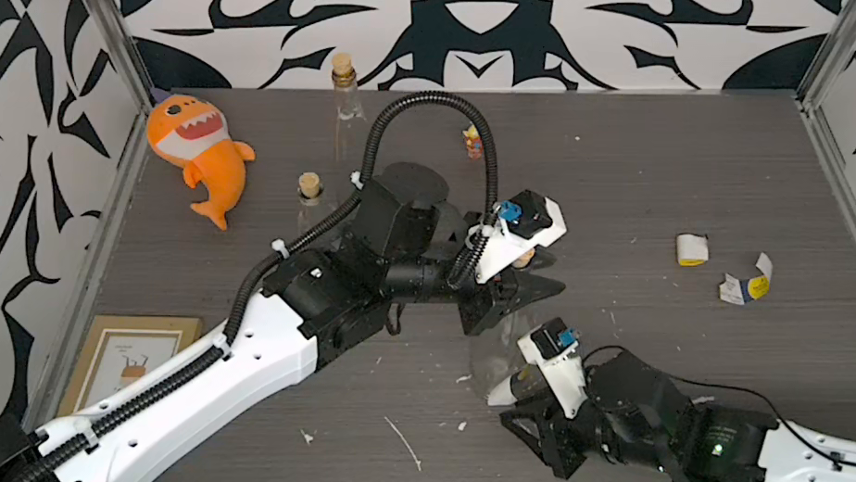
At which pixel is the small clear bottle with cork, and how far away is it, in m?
(310, 184), 0.765 m
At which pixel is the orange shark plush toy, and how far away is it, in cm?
(208, 158), 106.1 cm
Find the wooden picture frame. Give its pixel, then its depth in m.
(116, 348), 0.923 m
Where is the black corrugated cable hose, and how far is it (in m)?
(161, 386), 0.453 m
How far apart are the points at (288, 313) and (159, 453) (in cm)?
12.4
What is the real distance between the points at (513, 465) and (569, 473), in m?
0.167
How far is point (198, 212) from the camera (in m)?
1.034
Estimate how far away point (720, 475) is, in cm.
58.7
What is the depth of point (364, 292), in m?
0.557
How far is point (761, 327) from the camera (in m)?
0.963
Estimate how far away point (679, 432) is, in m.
0.617
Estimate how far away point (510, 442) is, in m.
0.865
